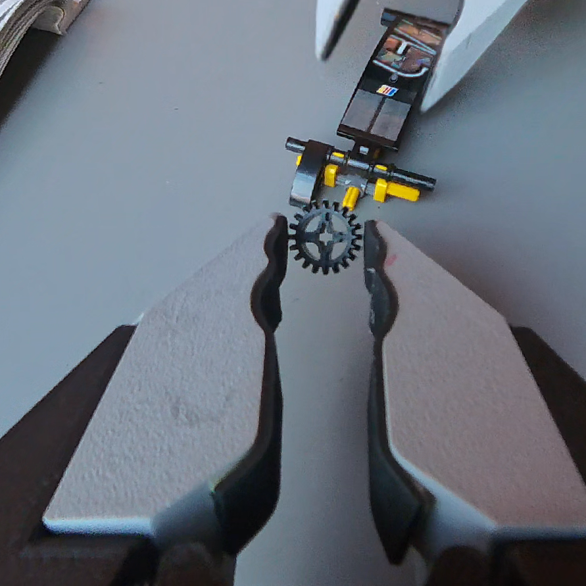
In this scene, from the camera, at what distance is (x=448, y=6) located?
9.69 inches

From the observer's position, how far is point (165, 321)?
0.098 m

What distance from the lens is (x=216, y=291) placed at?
10.4 cm

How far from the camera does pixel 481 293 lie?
185mm

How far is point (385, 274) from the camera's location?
0.349 feet

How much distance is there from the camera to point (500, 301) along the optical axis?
18.3cm

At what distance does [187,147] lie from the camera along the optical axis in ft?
0.707

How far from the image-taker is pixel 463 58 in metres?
0.185

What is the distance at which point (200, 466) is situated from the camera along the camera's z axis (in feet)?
0.237
